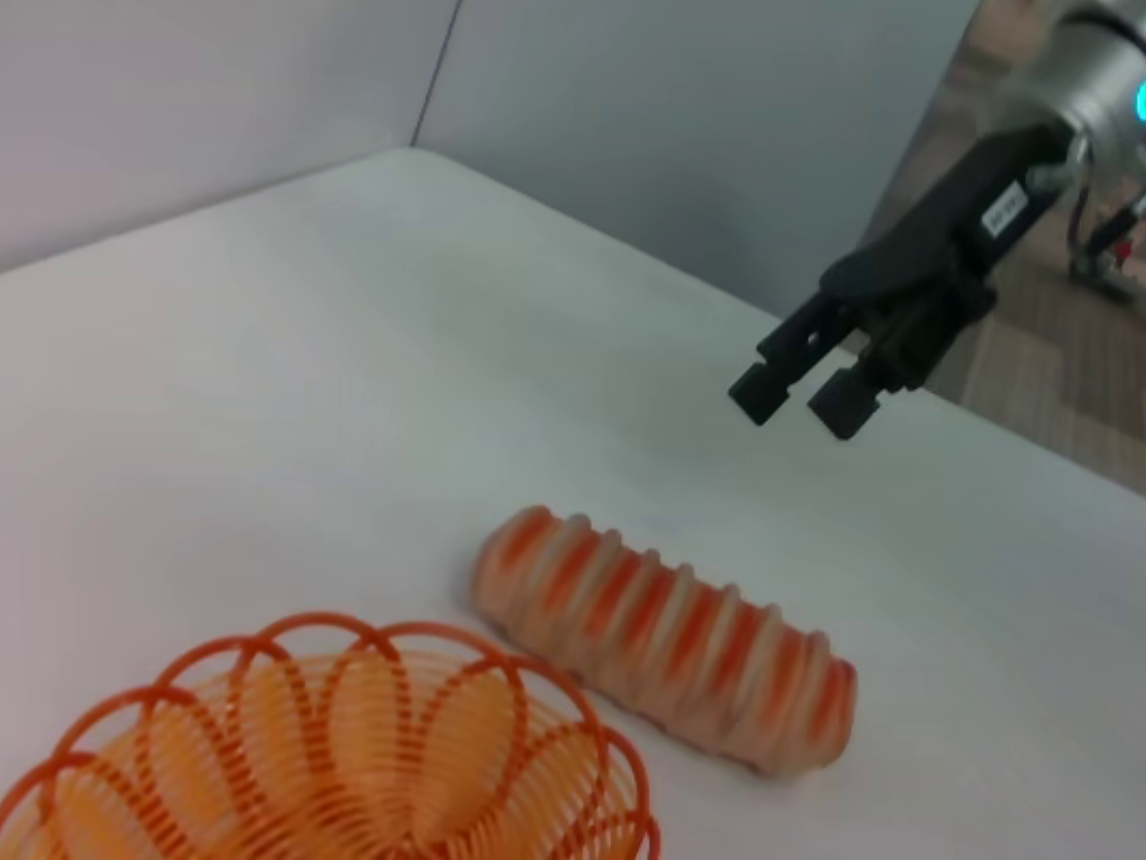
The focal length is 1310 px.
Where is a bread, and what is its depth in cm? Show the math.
Location: (667, 641)
Endpoints: (483, 551), (850, 734)
Span in the image = √((850 − 483)² + (734 − 551)²) = 410 px
True span ≈ 14.0 cm
Depth = focal length × true span ÷ span in the image = 1310 × 14.0 ÷ 410 = 44.7 cm
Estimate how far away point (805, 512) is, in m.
0.62
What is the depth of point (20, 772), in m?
0.34
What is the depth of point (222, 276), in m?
0.62
